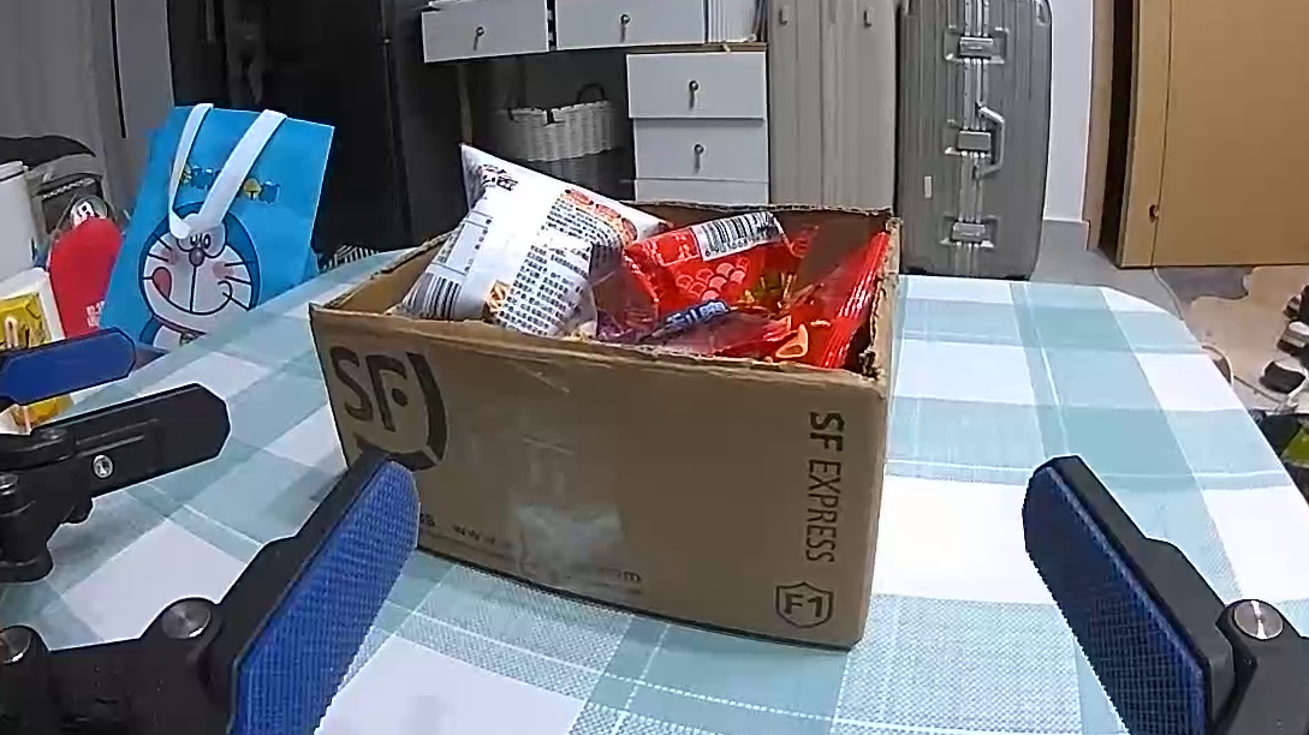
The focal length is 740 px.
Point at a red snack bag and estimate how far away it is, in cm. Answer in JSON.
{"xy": [709, 269], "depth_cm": 25.4}
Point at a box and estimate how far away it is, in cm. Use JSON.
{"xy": [709, 491], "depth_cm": 22.9}
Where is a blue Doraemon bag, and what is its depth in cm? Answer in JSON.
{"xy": [228, 193], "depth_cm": 62.8}
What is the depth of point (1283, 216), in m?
2.340
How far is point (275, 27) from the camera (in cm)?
252.1
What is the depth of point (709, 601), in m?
0.246
